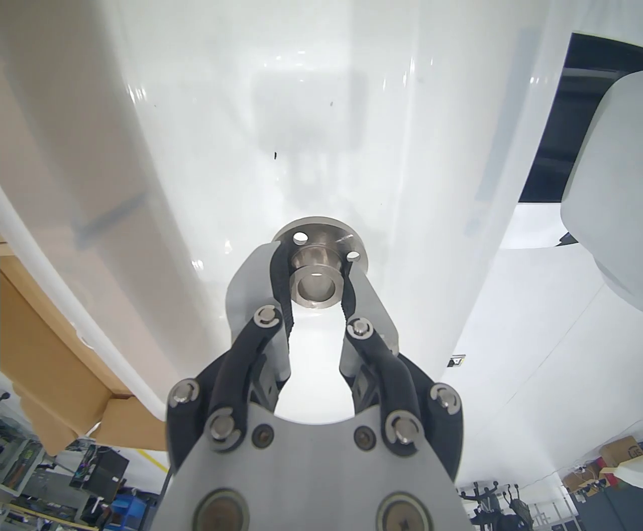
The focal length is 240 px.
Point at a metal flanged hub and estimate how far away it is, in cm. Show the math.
Location: (320, 248)
Edge pixels: (310, 217), (336, 302)
Size in the image = √((336 − 310)² + (302 − 217)²) = 89 px
Actual size ≈ 4.9 cm
Depth = focal length × actual size ÷ size in the image = 240 × 4.9 ÷ 89 = 13.2 cm
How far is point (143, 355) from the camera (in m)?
0.159
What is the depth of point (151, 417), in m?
0.328
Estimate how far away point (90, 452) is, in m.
2.492
